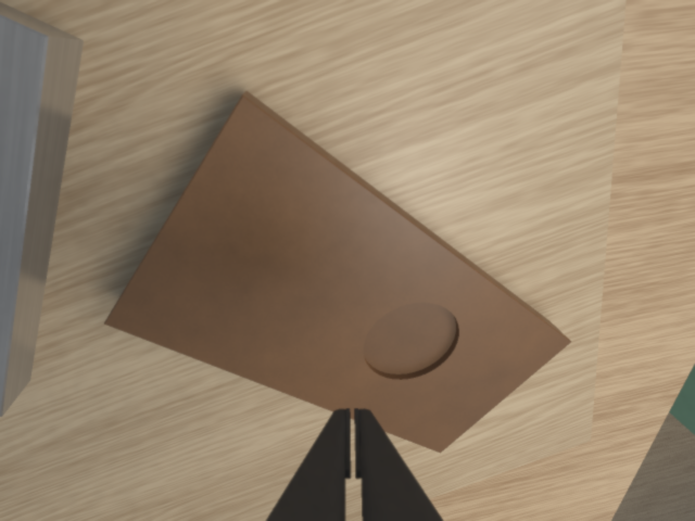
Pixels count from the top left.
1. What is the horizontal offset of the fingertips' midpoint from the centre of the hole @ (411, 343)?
42 millimetres.
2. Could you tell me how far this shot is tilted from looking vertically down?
30 degrees.
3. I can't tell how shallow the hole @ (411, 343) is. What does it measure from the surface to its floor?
3 millimetres.
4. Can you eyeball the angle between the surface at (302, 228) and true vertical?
90 degrees.
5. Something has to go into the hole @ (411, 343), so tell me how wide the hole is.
45 millimetres.
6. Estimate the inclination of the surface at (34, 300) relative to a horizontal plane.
90 degrees.
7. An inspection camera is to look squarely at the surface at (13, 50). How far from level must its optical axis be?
90 degrees.
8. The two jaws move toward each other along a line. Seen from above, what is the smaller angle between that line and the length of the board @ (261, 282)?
39 degrees.
